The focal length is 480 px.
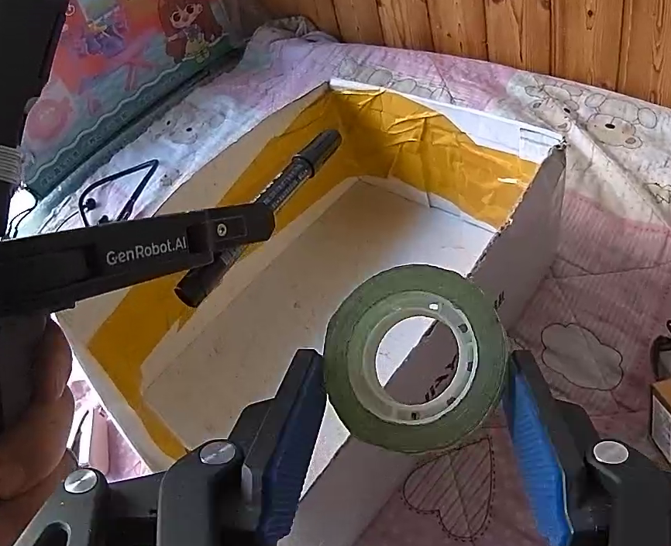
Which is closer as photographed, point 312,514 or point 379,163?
point 312,514

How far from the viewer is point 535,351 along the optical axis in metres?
0.320

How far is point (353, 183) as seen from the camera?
479 millimetres

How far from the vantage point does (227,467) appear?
0.075 metres

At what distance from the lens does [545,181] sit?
0.269 m

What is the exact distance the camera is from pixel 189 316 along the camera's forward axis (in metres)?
0.397

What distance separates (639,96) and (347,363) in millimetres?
551

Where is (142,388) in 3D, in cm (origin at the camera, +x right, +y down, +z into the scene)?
(-16.4, 9.8, 37.5)

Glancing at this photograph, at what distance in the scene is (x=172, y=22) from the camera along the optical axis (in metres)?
0.730

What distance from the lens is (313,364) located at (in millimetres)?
111

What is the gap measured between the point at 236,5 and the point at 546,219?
734 mm

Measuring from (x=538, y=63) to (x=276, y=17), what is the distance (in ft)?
1.607

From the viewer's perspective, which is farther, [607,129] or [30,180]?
[30,180]

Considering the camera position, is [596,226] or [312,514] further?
[596,226]

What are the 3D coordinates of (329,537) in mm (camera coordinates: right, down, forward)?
(-8, 140, 228)

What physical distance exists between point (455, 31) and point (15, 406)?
645 mm

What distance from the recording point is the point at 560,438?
74 millimetres

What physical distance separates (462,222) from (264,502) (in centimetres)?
37.2

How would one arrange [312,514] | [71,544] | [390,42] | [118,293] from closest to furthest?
[71,544]
[312,514]
[118,293]
[390,42]

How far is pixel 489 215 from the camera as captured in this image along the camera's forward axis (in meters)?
0.385

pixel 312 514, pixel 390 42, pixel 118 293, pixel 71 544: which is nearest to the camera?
pixel 71 544

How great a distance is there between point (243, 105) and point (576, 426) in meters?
0.671

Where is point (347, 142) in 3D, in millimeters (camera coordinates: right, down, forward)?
(10, -124, 448)
